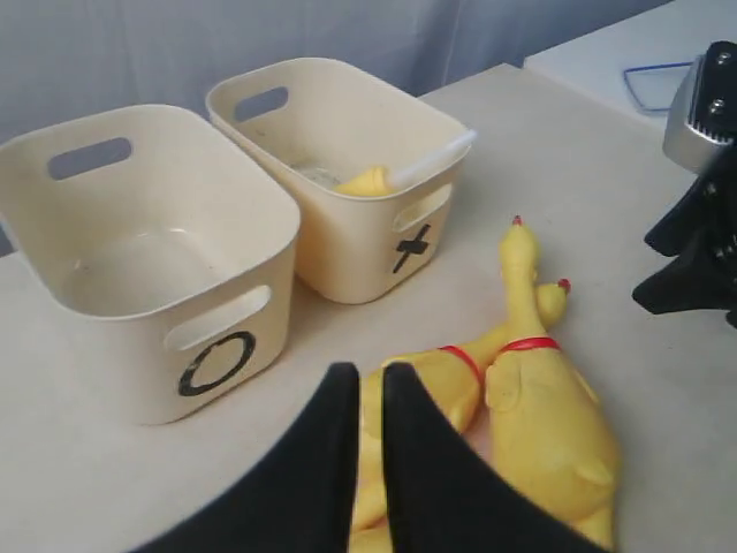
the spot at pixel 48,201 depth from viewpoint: 51.3 centimetres
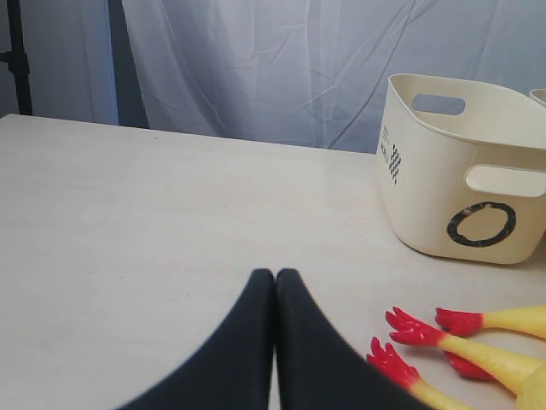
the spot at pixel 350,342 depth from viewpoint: 35.2 centimetres
